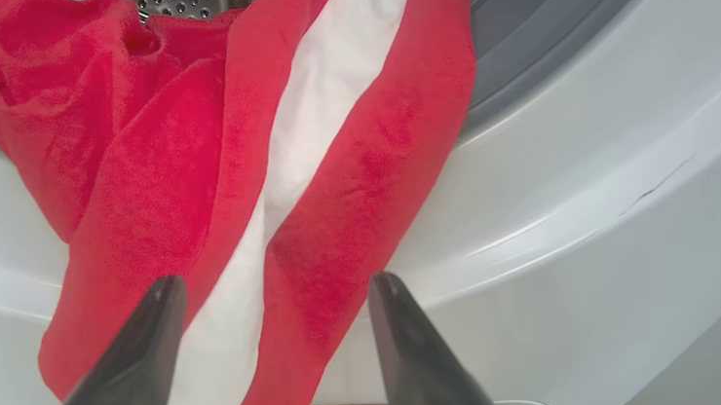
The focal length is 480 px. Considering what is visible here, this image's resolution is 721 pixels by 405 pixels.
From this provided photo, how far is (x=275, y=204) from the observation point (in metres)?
0.177

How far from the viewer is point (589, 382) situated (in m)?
0.329

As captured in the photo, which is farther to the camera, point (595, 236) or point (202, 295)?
point (595, 236)

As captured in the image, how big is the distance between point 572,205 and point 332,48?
0.129m

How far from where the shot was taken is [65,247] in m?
0.201

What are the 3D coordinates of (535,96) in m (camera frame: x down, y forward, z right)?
(-0.041, 0.198, 0.067)

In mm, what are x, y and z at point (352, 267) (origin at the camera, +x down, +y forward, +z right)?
(26, 192, -3)

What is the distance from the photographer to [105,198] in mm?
150

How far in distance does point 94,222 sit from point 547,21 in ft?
0.557

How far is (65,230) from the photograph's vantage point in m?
0.159

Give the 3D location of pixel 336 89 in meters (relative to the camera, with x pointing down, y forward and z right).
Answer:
(-0.044, 0.185, -0.009)

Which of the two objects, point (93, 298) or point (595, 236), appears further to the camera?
point (595, 236)

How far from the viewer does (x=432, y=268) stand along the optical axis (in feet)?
0.808

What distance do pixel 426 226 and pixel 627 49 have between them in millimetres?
103

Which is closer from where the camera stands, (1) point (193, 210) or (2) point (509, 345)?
(1) point (193, 210)

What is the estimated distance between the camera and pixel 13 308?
0.204 meters

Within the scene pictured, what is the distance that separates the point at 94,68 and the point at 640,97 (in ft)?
0.673

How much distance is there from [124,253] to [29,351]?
13.0 cm

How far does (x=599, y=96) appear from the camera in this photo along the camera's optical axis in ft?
0.659

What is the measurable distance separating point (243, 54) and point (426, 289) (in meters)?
0.145

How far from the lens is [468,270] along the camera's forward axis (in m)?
0.244
